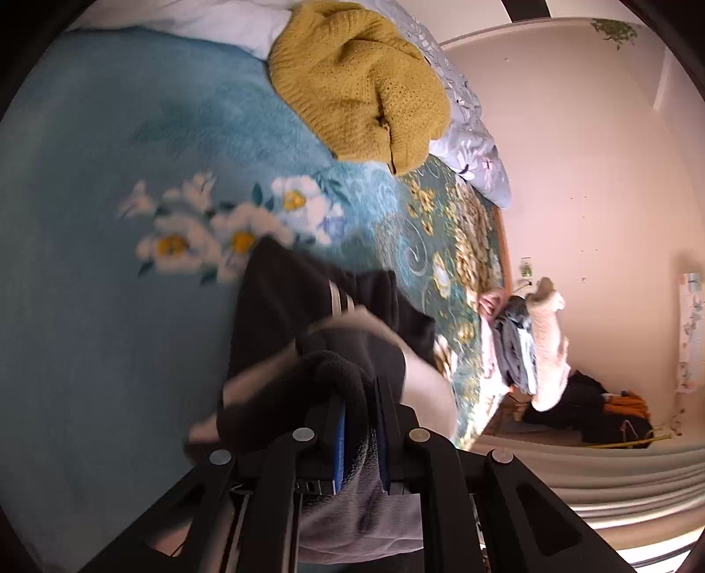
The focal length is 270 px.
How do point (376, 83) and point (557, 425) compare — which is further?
point (557, 425)

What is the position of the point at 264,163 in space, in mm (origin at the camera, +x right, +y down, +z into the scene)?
(-90, -142, 235)

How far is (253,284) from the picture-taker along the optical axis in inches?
8.47

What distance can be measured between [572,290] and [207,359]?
2.370 meters

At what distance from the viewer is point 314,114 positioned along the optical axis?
0.275 m

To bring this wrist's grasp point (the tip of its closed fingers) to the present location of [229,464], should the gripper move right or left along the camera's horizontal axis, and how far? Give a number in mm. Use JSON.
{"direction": "left", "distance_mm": 34}

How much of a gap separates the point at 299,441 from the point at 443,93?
1.734ft

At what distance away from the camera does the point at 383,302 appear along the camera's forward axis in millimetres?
303

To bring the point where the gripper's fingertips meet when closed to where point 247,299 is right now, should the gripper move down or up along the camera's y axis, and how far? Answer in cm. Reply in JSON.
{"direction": "up", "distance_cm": 3.9}

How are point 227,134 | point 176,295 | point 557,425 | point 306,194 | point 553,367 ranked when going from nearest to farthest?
point 176,295 → point 227,134 → point 306,194 → point 553,367 → point 557,425

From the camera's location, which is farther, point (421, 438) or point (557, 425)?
point (557, 425)

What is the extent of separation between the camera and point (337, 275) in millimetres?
279

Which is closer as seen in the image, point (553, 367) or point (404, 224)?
point (404, 224)

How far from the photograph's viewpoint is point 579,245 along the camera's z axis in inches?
62.15

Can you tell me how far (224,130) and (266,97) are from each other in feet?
0.267

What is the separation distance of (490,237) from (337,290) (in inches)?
34.30

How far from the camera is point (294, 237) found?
0.857 feet

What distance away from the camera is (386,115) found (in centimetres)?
35.5

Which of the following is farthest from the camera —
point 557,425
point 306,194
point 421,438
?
point 557,425

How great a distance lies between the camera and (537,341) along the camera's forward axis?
0.567 m

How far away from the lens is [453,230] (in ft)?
1.955

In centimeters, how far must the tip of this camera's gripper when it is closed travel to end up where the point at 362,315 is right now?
12.3

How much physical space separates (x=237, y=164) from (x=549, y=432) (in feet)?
7.316

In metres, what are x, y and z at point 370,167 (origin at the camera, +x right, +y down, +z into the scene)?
(0.025, -0.205, 0.369)

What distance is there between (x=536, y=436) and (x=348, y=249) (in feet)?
6.589

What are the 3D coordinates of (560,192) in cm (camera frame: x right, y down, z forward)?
(171.6, -93.6, 162.4)

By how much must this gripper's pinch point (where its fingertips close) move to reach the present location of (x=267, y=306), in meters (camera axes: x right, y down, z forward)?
(-0.070, -0.034, 0.084)
